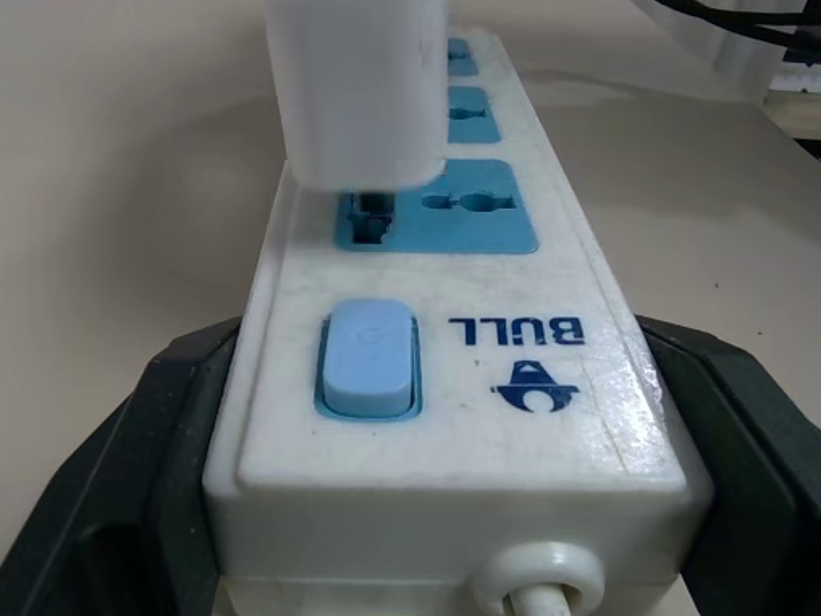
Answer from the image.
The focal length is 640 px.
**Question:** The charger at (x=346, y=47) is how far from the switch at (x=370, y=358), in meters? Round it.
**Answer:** Going straight from the switch at (x=370, y=358) to the charger at (x=346, y=47) covers 0.04 meters.

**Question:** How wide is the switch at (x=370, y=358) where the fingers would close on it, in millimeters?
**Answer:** Edge to edge, the switch at (x=370, y=358) spans 11 millimeters.

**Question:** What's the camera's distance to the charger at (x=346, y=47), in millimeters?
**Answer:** From the lens, the charger at (x=346, y=47) is about 67 millimeters away.

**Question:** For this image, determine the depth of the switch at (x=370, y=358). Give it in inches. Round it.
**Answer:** The range from the camera to the switch at (x=370, y=358) is 3 inches.

